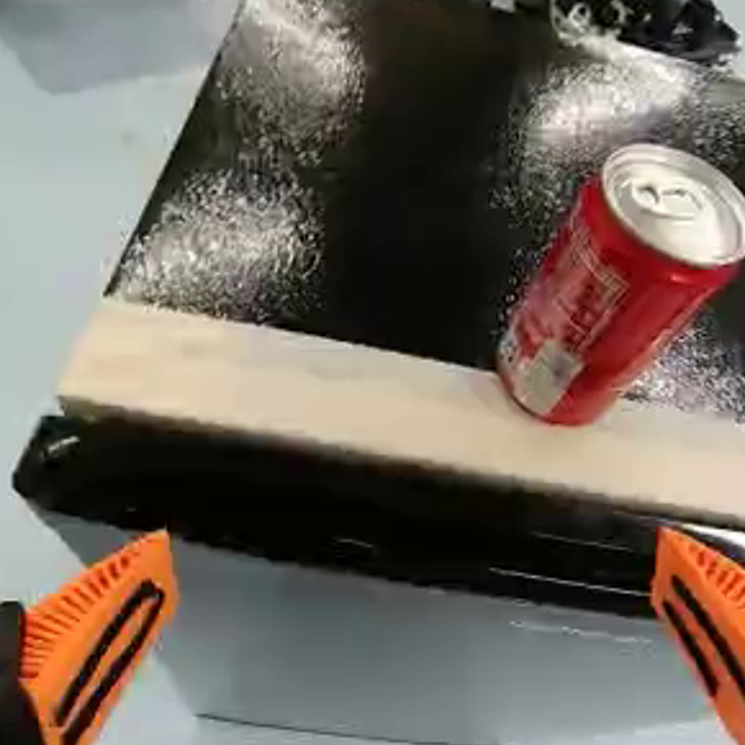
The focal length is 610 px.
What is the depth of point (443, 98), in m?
0.38
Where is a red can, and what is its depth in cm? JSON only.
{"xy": [658, 232], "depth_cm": 18.8}
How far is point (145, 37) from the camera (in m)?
1.63
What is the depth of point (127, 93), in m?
1.50
